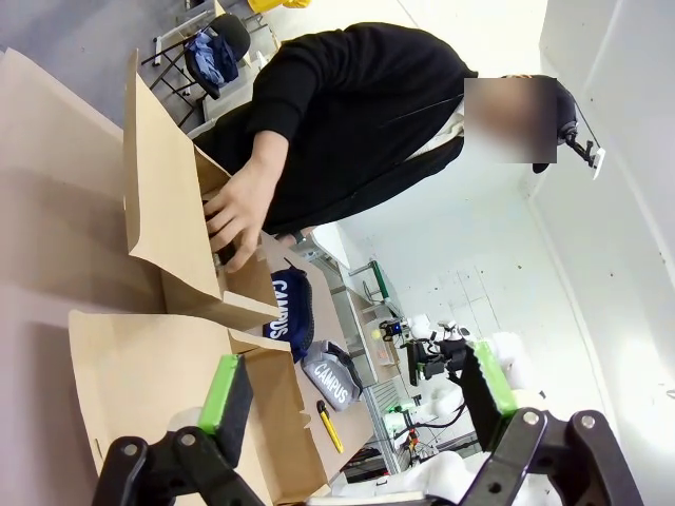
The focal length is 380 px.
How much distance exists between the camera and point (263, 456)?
530 millimetres

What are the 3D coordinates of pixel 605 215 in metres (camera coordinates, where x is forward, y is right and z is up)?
(2.449, 2.084, 0.334)

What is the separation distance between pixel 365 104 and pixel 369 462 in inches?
95.62

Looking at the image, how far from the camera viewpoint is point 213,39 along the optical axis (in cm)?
203.9

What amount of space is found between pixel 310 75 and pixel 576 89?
270.2cm

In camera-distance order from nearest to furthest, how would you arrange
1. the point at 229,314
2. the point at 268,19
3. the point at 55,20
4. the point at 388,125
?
the point at 229,314, the point at 388,125, the point at 55,20, the point at 268,19

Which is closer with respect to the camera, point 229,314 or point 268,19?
point 229,314

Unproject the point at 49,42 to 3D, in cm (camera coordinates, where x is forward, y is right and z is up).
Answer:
(123.8, -138.6, 103.9)

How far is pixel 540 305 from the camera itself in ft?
10.796

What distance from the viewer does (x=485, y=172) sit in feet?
11.595

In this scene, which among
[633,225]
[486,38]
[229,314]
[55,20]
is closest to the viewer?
[229,314]

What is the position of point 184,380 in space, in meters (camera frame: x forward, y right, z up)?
(0.327, -0.144, -0.114)

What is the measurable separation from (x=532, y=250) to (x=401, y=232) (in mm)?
1382

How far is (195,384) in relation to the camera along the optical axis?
1.115 feet

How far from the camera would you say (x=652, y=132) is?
1.656 metres

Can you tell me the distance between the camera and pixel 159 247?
30.7 centimetres

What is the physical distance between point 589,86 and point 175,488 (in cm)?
305.9

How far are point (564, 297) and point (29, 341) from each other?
3.882 metres

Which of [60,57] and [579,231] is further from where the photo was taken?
[579,231]

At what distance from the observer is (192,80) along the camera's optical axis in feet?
8.417

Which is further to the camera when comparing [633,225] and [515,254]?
[515,254]

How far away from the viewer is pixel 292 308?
76.4 centimetres

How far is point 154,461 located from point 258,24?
13.197ft
